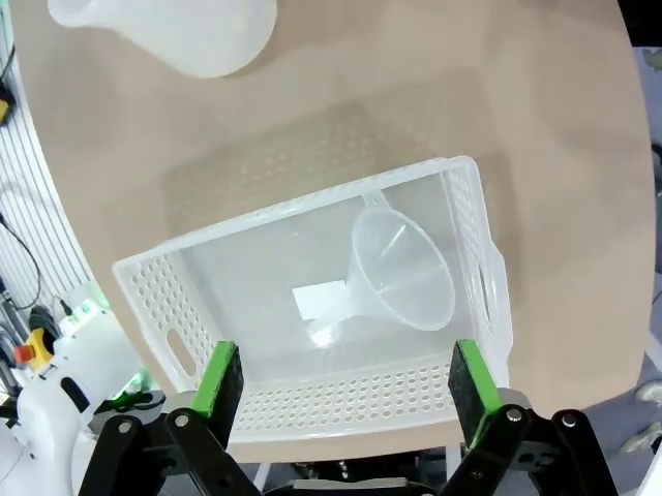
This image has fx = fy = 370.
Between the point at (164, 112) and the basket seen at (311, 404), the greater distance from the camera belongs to the basket seen at (311, 404).
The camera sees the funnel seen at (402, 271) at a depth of 321 mm.
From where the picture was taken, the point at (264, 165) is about 303 mm away.
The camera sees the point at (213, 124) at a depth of 294 mm.
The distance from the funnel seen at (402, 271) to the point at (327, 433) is 162 mm.
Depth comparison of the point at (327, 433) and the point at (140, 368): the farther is the point at (140, 368).
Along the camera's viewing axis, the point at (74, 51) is 278 mm out.
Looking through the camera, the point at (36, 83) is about 296 mm away.
